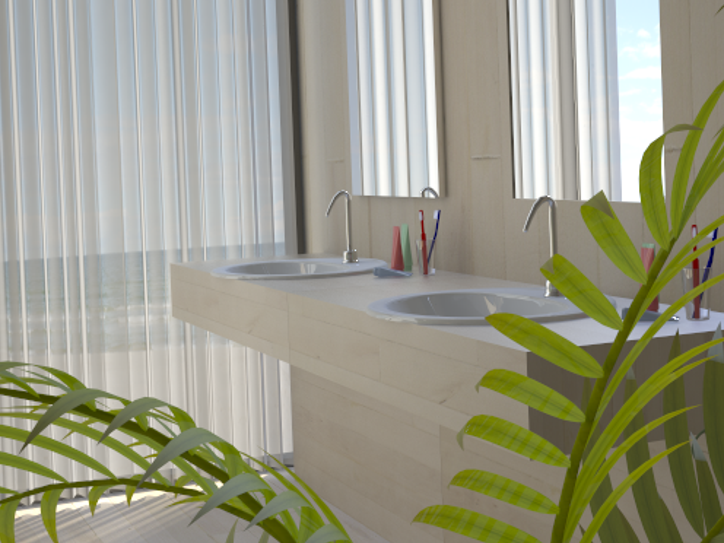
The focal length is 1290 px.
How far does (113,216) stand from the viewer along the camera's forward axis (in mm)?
4311

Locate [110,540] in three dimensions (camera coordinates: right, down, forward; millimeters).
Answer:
(-732, 785, 3922)

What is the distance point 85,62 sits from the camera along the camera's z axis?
13.9 feet

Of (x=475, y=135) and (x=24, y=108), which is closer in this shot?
(x=475, y=135)

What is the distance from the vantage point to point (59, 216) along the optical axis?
4.23 m

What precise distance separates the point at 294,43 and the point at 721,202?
2.47 meters

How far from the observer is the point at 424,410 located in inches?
97.2

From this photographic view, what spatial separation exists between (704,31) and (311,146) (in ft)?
7.47

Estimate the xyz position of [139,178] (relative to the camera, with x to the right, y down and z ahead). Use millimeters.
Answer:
(-729, -308, 4315)

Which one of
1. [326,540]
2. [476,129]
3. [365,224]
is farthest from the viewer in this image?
[365,224]

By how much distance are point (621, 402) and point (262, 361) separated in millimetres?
2527

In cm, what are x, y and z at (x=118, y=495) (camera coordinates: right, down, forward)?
(-80, 74, 445)

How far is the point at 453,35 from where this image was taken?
135 inches

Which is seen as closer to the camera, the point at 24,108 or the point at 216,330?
the point at 216,330

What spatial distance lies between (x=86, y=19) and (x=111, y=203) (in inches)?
23.7

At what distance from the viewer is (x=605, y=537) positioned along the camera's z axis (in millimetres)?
854

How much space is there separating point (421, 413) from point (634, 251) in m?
1.89

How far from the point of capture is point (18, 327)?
421 centimetres

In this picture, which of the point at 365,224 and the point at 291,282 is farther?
the point at 365,224

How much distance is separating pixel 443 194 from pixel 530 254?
1.59 ft

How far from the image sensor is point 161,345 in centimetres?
440

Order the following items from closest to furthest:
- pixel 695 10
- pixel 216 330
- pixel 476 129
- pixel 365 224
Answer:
pixel 695 10, pixel 476 129, pixel 216 330, pixel 365 224

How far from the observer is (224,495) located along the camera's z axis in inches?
25.4
